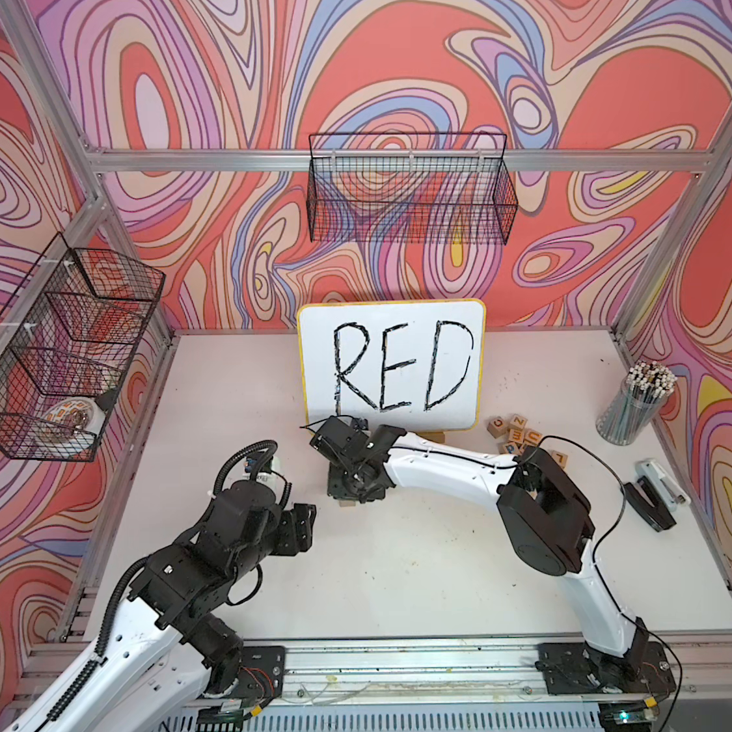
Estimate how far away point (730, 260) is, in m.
0.867
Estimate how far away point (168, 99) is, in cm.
84.7
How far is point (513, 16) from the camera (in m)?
0.767
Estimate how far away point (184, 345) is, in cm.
121.9
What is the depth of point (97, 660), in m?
0.454
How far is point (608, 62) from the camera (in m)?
0.811
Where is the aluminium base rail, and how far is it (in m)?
(388, 693), 0.739 m
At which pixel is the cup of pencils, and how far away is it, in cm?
(648, 384), 88.7 cm
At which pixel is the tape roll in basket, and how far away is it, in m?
(86, 414), 0.737 m
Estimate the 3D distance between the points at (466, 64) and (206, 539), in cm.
84.7
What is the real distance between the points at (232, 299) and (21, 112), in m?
0.527
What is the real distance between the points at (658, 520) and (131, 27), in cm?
123.3
